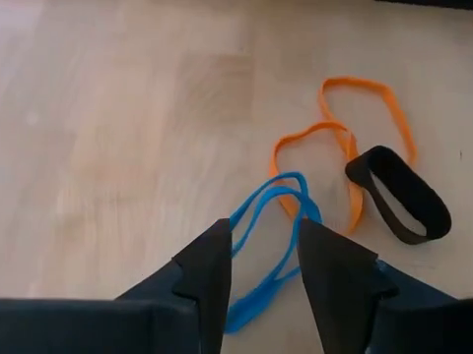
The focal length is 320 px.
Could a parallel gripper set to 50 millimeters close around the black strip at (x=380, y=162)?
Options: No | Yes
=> Yes
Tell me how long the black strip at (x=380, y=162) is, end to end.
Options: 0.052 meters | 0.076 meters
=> 0.052 meters
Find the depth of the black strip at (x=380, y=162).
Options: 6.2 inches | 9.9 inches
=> 6.2 inches
